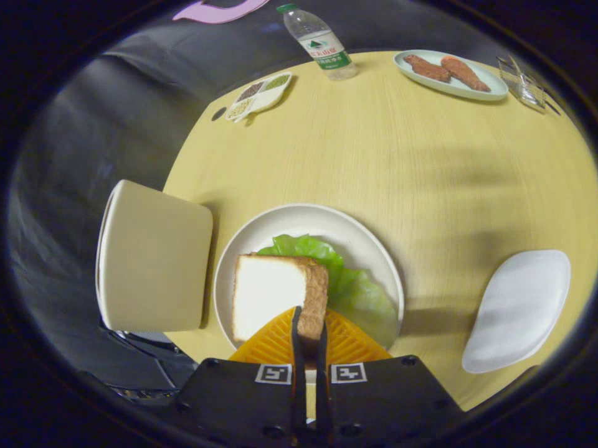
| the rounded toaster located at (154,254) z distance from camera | 8.3 inches. |
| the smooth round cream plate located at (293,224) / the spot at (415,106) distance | 10.0 inches. |
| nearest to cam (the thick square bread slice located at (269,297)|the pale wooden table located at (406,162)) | The thick square bread slice. |
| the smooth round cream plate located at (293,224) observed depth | 8.9 inches. |
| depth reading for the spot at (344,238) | 7.7 inches. |
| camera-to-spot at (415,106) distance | 8.1 inches. |
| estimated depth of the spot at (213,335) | 10.5 inches. |
